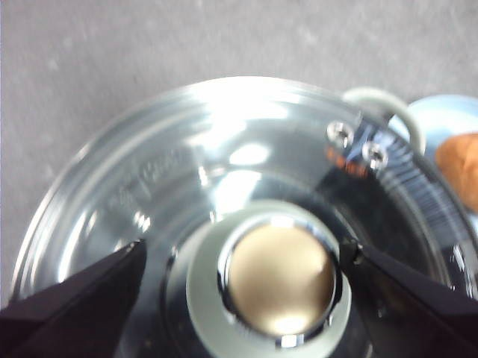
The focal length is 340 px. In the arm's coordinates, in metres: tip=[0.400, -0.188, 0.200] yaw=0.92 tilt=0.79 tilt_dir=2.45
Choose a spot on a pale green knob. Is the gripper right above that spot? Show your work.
Pale green knob: pixel (280, 280)
Going straight down, the gripper lands at: (244, 247)
Offset right in the image ≈ 0.013 m
Offset up in the image ≈ -0.013 m
Image right, in the arm's axes = (cos(yaw), sin(yaw)) = (cos(0.92), sin(0.92)) = (0.606, 0.796)
Image up, in the arm's axes = (-sin(yaw), cos(yaw)) = (-0.796, 0.606)
Move = offset right × image right + offset up × image up = 0.013 × (0.606, 0.796) + (-0.013) × (-0.796, 0.606) = (0.018, 0.002) m
Goal = tip + move = (0.400, -0.188) + (0.018, 0.002) = (0.418, -0.186) m
Distance to move = √(0.018² + 0.002²) = 0.018 m
Lined up (within 0.02 m)? 0.018 < 0.02, so yes
